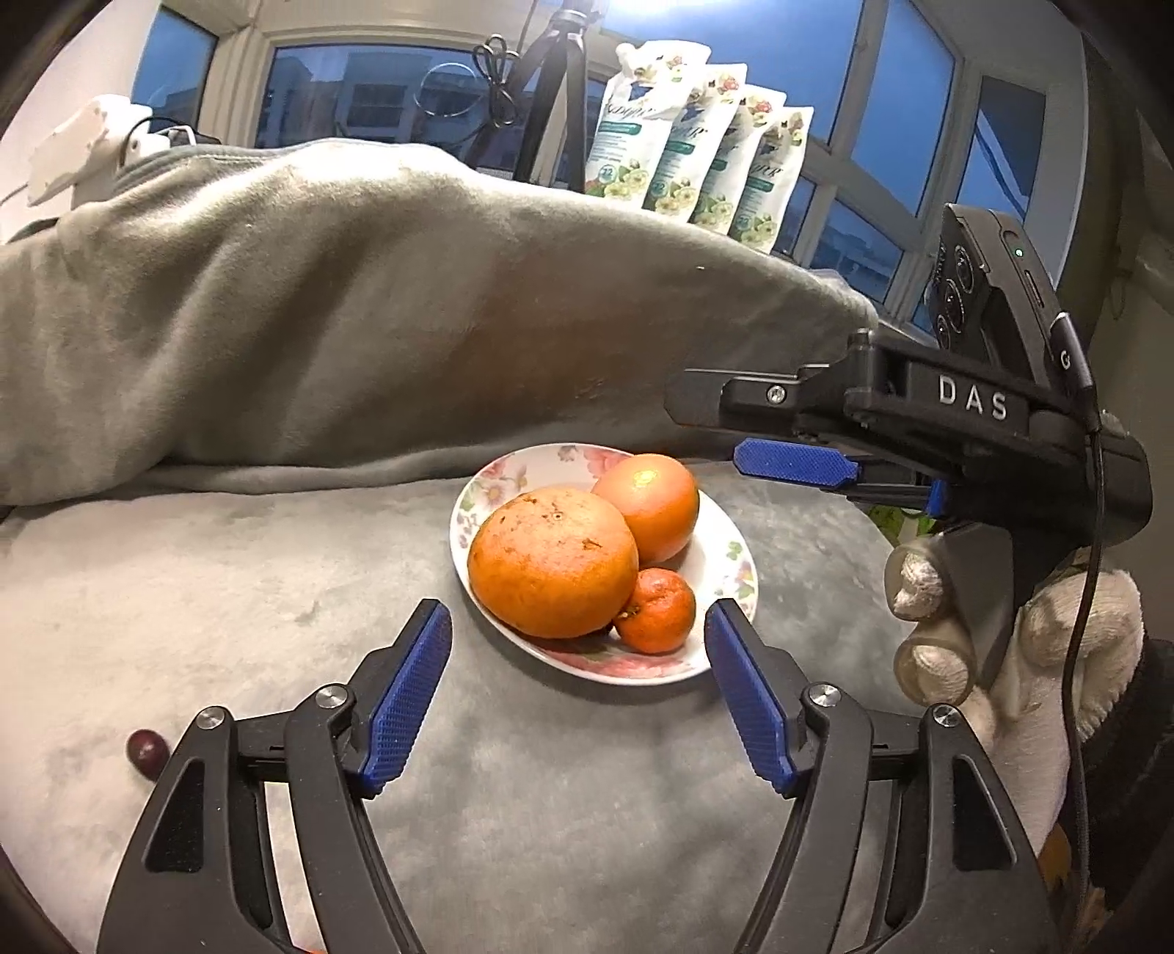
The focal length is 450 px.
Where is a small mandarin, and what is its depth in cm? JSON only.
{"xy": [657, 611], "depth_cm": 19.7}
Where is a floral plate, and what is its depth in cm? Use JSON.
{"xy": [723, 569], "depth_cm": 26.1}
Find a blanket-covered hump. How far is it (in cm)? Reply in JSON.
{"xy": [367, 294], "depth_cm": 21.3}
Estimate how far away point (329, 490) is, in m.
0.265
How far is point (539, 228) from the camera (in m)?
0.223
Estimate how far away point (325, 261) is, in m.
0.188
